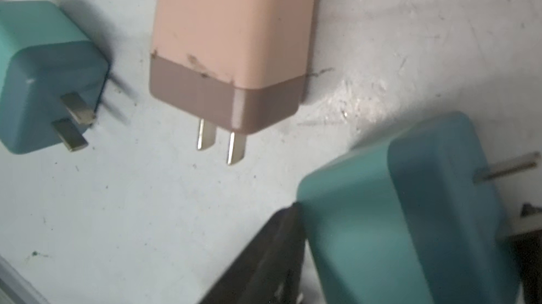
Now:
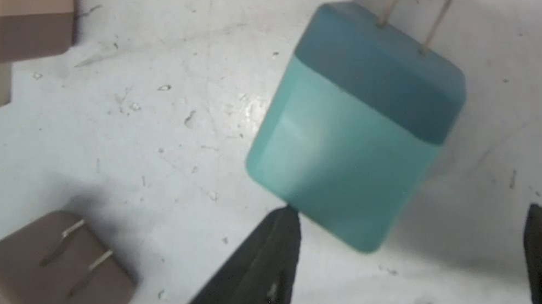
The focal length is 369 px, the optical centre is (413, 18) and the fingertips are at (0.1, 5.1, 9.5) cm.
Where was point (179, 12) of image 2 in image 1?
[420, 93]
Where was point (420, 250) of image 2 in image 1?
out of view
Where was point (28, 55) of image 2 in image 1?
[272, 122]
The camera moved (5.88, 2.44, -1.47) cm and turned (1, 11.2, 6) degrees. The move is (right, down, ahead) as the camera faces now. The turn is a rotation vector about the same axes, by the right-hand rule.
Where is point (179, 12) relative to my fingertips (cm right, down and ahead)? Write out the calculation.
Same point in image 1: (420, 93)
Lens distortion: small
Corrected for the turn = (420, 93) rotated by (-1, -11.2, -6) degrees = (356, 103)
Parallax in x = 356 - 179 = 177 px
Pixels from centre = 356 - 413 = -57 px
Depth = (focal length · move right - pixels from centre · move ahead) / parallax = (369 · 5.88 - (-57) · (-1.47)) / 177 = (2169.72 - 83.79) / 177 = 2085.93 / 177 = 11.8 cm
Right of the camera = (x - centre x) · depth / focal length = (179 - 413) · 11.8 / 369 = -7.5 cm
Down from the camera = (y - centre y) · depth / focal length = (12 - 18) · 11.8 / 369 = -0.2 cm
From the fingertips = (right, down, depth) - fingertips = (-7.5, -0.2, 11.8) - (0.1, 5.1, 9.5) = (-7.6, -5.3, 2.3) cm
Between the fingers? no
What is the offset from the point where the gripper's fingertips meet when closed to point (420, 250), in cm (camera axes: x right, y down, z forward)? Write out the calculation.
Same point in image 1: out of view, so can't triangulate
Estimated depth ≈ 11.3 cm
Right of the camera ≈ 0.2 cm
Down from the camera ≈ 6.6 cm
From the fingertips = (right, down, depth) - fingertips = (0.2, 6.6, 11.3) - (0.1, 5.1, 9.5) = (0.1, 1.5, 1.8) cm
Between the fingers? no
